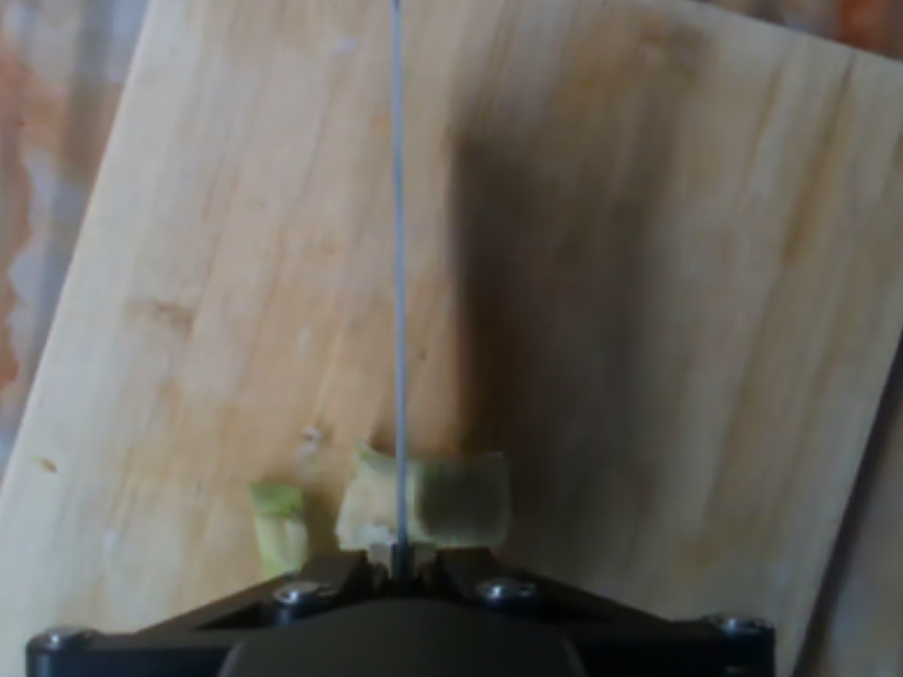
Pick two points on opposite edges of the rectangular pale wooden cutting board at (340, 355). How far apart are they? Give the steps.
Real size ≈ 23.4 cm
Endpoints: (70, 273), (843, 508)
Apparent size = √((843 − 70)² + (508 − 273)²) = 808 px
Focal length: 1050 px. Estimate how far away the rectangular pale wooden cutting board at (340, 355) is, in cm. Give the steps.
Depth = focal length × real size ÷ apparent size = 1050 × 23.4 ÷ 808 = 30.4 cm
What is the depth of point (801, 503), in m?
0.308
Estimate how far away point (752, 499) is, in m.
0.308
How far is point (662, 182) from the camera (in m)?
0.305
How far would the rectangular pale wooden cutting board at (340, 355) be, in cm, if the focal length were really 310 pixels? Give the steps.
Depth = focal length × real size ÷ apparent size = 310 × 23.4 ÷ 808 = 9.0 cm
